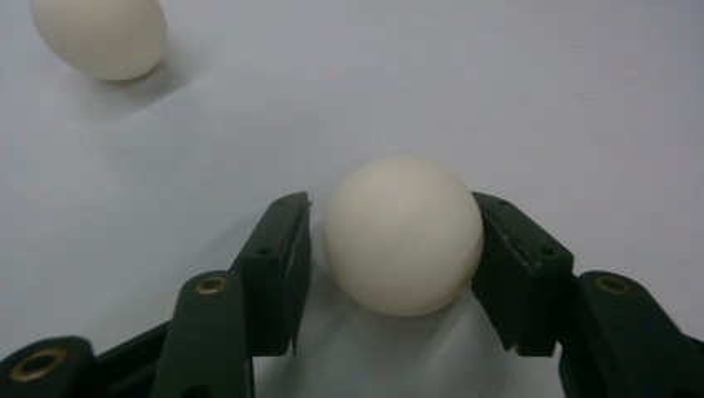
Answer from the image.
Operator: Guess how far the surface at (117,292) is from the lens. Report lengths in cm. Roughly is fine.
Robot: 10cm
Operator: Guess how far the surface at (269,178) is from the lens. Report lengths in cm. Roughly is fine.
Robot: 12cm
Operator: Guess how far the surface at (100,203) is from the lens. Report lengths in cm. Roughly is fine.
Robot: 11cm
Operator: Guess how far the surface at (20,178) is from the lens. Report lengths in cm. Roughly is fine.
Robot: 11cm
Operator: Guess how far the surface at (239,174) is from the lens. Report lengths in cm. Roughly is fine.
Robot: 12cm
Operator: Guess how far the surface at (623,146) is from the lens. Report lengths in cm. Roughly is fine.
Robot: 14cm
